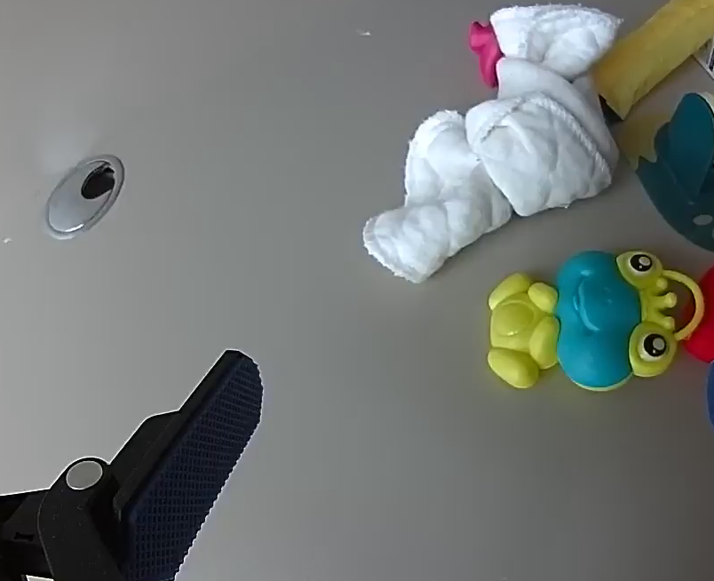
[request] Work out how far point (512, 417) is from the camera's viewpoint. Use centimeters. Leave out the unit.
[reply] 19.5
[request] Tell me by how much point (324, 120) is farther from the camera than point (459, 426). Use centimeters. Leave out the unit.
[reply] 10.3
[request] Quick one: depth of point (222, 286) (centimeters)? Leave out the unit.
[reply] 25.7
[request] Is the camera more than 17 centimetres away from point (216, 213)?
[reply] yes
[request] Tell me the distance between the camera and point (325, 107). Use centimeters. Leave out the unit.
[reply] 30.8
[request] what depth is point (136, 255) at
Use centimeters. Leave out the unit.
[reply] 28.2
